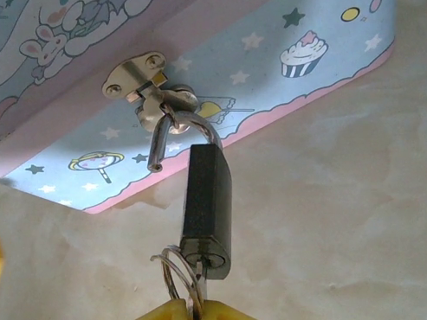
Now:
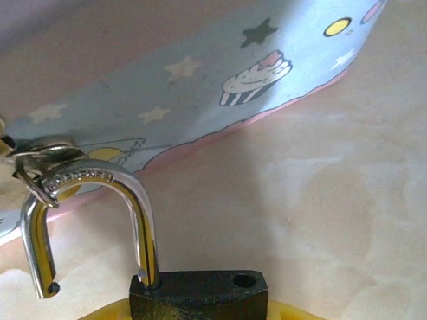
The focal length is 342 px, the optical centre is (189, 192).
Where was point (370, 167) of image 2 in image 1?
[389, 117]
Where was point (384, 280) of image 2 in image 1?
[399, 197]
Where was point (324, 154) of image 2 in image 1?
[354, 112]
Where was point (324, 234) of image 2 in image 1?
[352, 166]
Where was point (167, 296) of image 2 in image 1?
moved
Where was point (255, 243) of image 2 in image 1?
[300, 175]
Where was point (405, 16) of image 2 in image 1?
[420, 15]
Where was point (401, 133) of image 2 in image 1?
[415, 92]
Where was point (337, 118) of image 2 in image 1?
[364, 88]
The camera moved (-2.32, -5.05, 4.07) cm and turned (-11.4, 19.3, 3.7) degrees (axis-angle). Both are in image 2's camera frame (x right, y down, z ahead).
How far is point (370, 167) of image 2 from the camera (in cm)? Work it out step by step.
Match in image 1: (389, 117)
Lens distortion: small
Corrected for the turn = (389, 117) rotated by (11.4, -19.3, -3.7) degrees = (256, 47)
Disparity in y = 47 - 167 = -120 px
Pixels from centre = 47 - 192 = -145 px
Depth = (focal length * move down - pixels from centre * move ahead) / disparity = (342 * (-5.05) - (-145) * 4.07) / (-120) = (-1727.1 - (-590.15)) / (-120) = -1136.95 / (-120) = 9.5 cm
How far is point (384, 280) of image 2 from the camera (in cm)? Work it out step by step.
Match in image 1: (399, 197)
Lens distortion: small
Corrected for the turn = (399, 197) rotated by (11.4, -19.3, -3.7) degrees = (263, 123)
Disparity in y = 123 - 280 = -157 px
Pixels from centre = 123 - 192 = -69 px
Depth = (focal length * move down - pixels from centre * move ahead) / disparity = (342 * (-5.05) - (-69) * 4.07) / (-157) = (-1727.1 - (-280.83)) / (-157) = -1446.27 / (-157) = 9.2 cm
